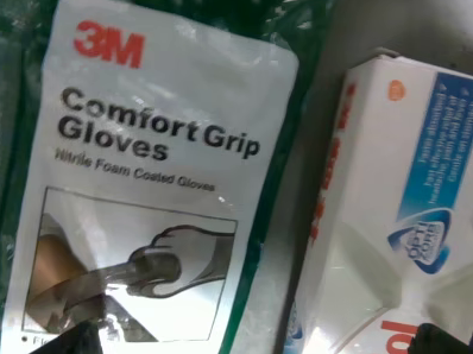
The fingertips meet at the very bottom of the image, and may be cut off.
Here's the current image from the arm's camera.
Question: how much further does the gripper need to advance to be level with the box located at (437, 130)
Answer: 2.2 cm.

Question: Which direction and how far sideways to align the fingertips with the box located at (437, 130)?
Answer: 4.6 cm to the right.

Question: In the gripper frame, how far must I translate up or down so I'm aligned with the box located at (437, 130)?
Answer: 4.8 cm up.

